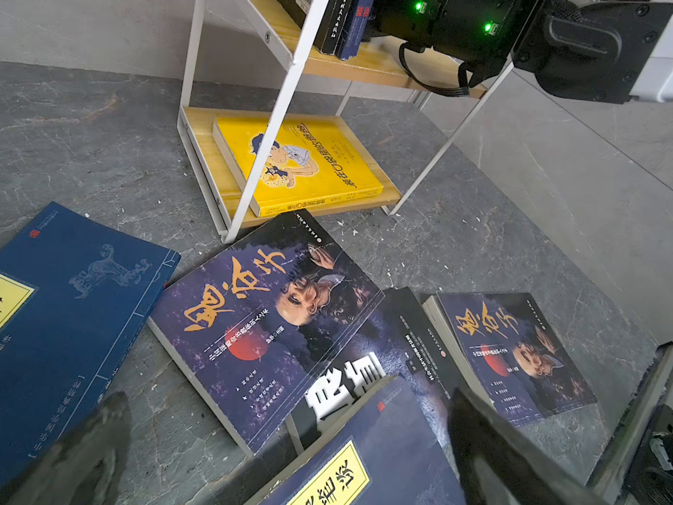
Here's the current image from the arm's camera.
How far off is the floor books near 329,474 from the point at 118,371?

7.0 in

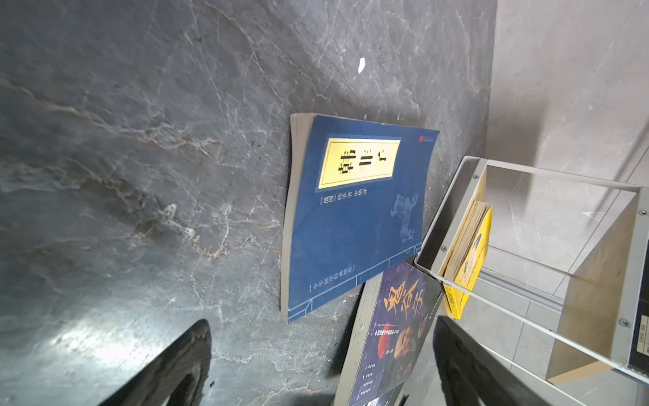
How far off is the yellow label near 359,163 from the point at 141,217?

5.1 in

